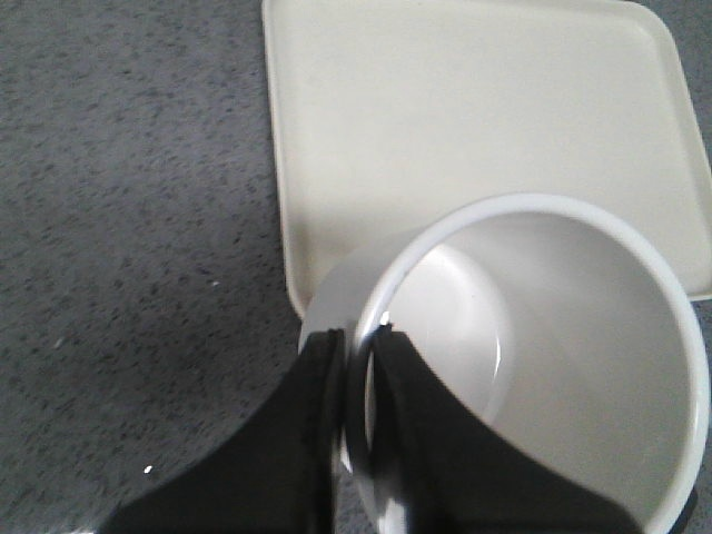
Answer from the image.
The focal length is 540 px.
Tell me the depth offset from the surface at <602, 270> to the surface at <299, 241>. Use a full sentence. Behind the surface at <602, 270>, at a greater camera distance, sits the surface at <299, 241>, by 13.0 cm.
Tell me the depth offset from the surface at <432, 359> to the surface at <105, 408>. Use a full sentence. Behind the surface at <432, 359>, at a greater camera distance, sits the surface at <105, 408>, by 4.3 cm.
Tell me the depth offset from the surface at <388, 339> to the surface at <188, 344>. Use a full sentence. Behind the surface at <388, 339>, at a greater camera distance, sits the surface at <188, 344>, by 14.3 cm.
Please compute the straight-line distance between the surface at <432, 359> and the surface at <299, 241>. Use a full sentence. Taking depth into account, the surface at <432, 359> and the surface at <299, 241> are 11.3 cm apart.
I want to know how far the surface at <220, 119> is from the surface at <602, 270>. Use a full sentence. The surface at <220, 119> and the surface at <602, 270> are 20.9 cm apart.
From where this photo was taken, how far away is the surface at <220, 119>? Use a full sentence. The depth of the surface at <220, 119> is 28.9 cm.
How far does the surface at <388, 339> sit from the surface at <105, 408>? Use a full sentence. The estimated distance from the surface at <388, 339> to the surface at <105, 408> is 17.9 cm.
